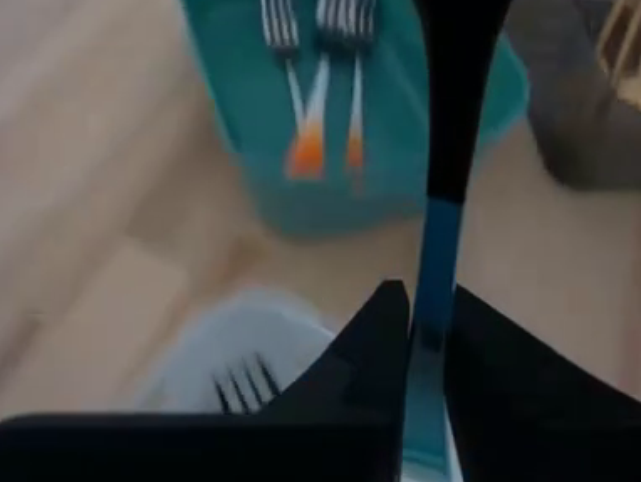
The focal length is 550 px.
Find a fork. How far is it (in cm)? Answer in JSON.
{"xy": [239, 400], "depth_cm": 24.3}
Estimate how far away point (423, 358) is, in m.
0.088
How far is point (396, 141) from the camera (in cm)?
32.8
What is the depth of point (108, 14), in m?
0.350
